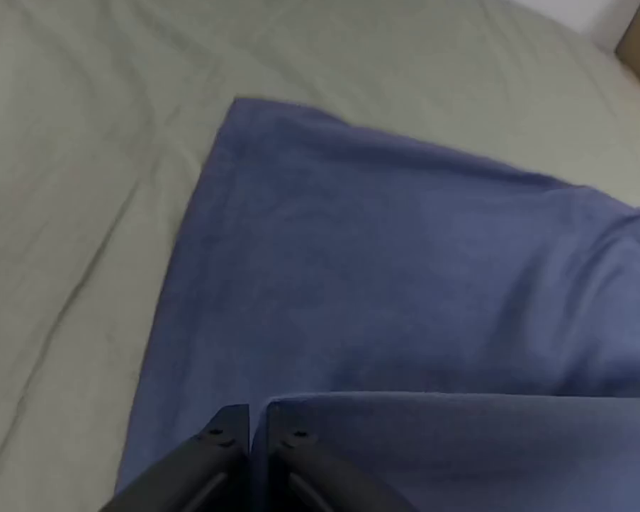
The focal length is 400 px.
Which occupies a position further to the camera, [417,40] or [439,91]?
[417,40]

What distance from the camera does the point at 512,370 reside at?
203 millimetres

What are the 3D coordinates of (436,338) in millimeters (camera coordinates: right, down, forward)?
(62, 43, 204)

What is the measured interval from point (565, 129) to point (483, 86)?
0.360 ft

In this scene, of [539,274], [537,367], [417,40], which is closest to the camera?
[537,367]

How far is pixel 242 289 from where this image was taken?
0.19 metres

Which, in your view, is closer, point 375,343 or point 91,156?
point 375,343

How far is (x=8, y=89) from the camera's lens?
23.8 cm

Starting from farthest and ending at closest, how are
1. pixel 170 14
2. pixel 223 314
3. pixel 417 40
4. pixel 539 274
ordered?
pixel 417 40 > pixel 170 14 > pixel 539 274 > pixel 223 314

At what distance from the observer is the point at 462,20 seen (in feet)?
1.72

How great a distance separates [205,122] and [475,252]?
198mm

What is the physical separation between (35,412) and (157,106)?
0.703 feet

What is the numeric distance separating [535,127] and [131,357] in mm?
415

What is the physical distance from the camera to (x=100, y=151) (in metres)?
0.22

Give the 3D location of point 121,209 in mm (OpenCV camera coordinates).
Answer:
(-109, -25, 203)

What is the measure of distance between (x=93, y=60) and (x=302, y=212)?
231mm

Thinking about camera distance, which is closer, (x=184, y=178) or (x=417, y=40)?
(x=184, y=178)

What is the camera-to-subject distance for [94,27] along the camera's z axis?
0.31 meters

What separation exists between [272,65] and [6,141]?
0.22 meters

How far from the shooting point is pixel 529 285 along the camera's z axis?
0.794ft

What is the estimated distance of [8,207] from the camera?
0.604 feet

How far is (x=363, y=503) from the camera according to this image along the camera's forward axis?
0.221 ft

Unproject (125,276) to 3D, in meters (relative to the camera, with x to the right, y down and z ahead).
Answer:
(-0.095, 0.011, 0.182)
